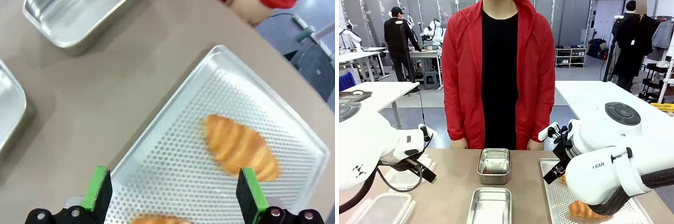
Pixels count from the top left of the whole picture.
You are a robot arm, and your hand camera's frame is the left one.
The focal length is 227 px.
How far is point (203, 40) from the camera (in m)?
0.358
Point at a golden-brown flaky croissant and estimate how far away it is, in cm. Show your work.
Location: (241, 147)
Endpoints: (230, 174), (250, 127)
Apparent span = √((250 − 230)² + (174 − 127)²) = 51 px
Physical span ≈ 7.1 cm
Depth = focal length × physical span ÷ apparent span = 227 × 7.1 ÷ 51 = 31.6 cm
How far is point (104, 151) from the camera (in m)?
0.298
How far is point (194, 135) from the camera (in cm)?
32.7
